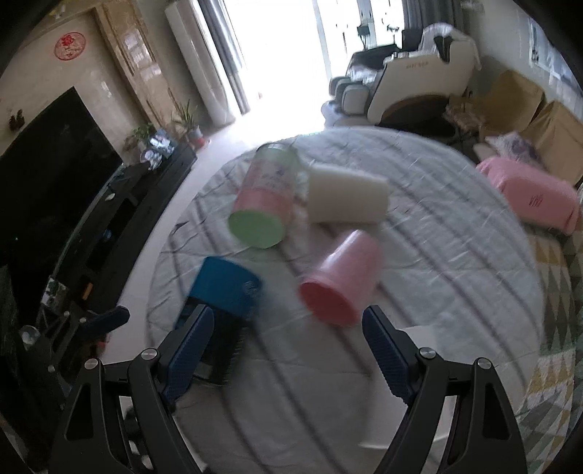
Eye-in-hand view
the green lid - width - 6.1 centimeters.
the pink plastic cup longest visible dimension - 8.4 centimeters.
shallower of the green lid and the pink plastic cup - The pink plastic cup.
